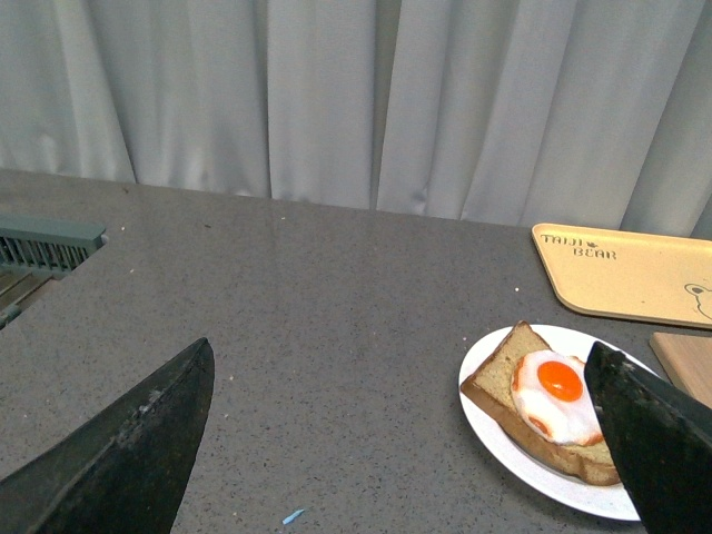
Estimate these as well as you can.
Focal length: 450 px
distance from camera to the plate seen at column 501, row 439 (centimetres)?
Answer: 36.8 cm
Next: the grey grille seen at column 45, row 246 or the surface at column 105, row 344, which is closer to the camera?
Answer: the surface at column 105, row 344
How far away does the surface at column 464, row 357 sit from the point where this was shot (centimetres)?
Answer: 47.1 cm
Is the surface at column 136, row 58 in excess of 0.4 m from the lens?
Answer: yes
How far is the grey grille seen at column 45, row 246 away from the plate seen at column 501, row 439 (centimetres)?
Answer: 66.6 cm
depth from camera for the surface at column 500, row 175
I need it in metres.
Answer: 0.686 m
